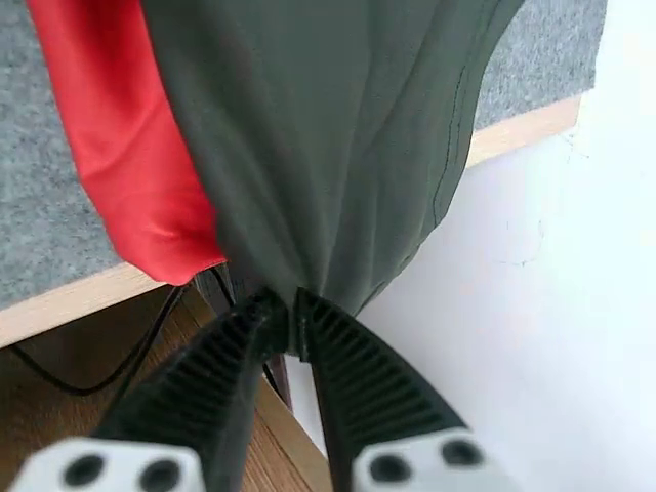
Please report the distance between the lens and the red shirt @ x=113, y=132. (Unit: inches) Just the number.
6.1

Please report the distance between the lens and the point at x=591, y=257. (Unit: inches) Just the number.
15.6

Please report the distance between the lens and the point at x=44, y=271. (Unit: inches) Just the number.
6.7

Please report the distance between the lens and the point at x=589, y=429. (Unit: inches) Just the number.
18.4

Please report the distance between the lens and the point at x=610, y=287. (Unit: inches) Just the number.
15.5

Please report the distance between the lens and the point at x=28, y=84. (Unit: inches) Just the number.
5.9

